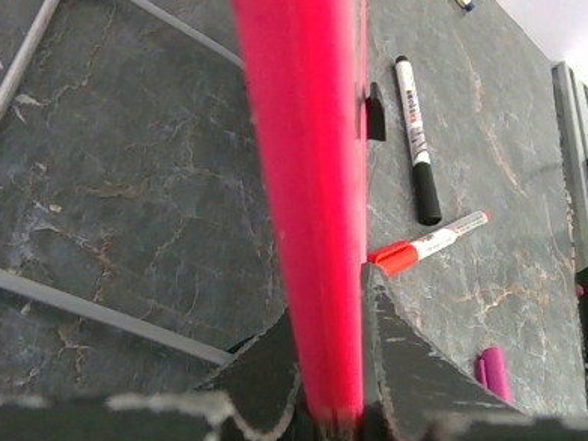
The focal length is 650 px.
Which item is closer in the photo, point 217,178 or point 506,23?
point 217,178

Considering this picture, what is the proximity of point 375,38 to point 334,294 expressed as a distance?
40.3cm

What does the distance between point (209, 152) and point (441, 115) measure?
23.3 cm

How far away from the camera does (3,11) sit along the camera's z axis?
243 mm

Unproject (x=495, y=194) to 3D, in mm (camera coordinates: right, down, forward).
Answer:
(142, -18, 447)

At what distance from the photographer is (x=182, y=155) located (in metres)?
0.266

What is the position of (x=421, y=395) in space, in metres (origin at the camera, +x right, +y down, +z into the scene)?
(0.015, 0.021, 0.076)

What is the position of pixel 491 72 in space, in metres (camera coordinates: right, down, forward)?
(0.181, -0.135, 0.579)

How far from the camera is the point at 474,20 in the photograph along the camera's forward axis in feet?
2.054

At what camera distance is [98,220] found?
224 mm

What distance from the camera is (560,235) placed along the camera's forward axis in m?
0.491

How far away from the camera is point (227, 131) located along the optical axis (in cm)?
29.1

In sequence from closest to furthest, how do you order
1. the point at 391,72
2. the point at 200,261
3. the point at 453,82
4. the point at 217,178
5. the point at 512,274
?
the point at 200,261, the point at 217,178, the point at 512,274, the point at 391,72, the point at 453,82

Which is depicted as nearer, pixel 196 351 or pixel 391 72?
pixel 196 351

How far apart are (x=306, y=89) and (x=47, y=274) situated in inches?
6.74

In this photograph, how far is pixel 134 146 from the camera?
9.90 inches

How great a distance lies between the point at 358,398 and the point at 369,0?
438mm

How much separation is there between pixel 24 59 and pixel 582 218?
1.534 feet

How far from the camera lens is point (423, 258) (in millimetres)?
344

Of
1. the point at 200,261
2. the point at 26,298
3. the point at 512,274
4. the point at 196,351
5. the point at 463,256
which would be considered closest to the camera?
the point at 26,298

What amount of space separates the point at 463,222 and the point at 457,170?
58 mm

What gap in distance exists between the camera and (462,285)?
1.173 ft

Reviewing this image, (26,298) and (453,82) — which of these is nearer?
(26,298)
